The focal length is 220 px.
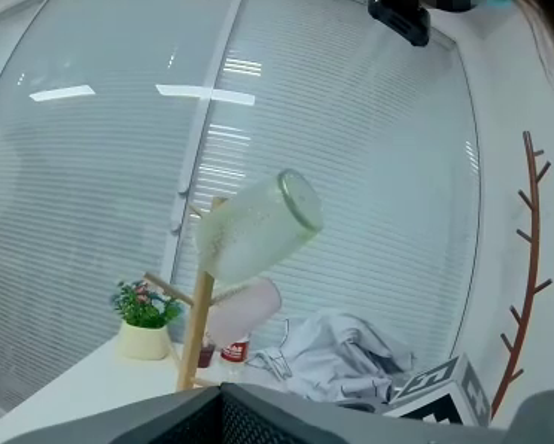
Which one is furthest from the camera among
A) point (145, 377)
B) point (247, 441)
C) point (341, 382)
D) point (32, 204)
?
point (32, 204)

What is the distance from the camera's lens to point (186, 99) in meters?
0.64

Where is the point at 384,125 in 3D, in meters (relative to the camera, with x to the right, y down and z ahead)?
(0.379, -0.339, 0.777)

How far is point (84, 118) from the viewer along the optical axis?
56.8cm

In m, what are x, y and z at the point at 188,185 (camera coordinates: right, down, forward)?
(-0.239, -0.108, 0.594)

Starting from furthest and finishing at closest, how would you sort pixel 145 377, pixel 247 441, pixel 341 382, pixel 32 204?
1. pixel 32 204
2. pixel 341 382
3. pixel 145 377
4. pixel 247 441

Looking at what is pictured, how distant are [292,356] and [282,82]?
0.82m

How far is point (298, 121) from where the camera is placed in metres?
0.71

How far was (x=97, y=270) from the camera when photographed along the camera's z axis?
51.3 centimetres

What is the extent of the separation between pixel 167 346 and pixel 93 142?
2.185 feet

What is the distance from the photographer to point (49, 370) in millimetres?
411

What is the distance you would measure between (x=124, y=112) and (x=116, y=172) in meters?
0.21

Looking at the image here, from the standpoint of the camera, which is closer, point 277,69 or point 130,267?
point 130,267

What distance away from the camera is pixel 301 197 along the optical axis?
0.17 m

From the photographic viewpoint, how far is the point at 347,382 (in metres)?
0.41

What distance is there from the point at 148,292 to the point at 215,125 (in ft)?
1.68

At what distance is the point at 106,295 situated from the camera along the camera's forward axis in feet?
1.67

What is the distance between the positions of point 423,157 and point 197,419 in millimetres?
982

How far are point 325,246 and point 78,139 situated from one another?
2.815 feet

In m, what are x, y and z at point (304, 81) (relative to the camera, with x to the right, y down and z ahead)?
(0.106, -0.473, 0.738)

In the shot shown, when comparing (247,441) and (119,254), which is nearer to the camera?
(247,441)

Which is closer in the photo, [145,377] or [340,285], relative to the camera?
[145,377]

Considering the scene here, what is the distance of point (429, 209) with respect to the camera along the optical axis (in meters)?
0.77
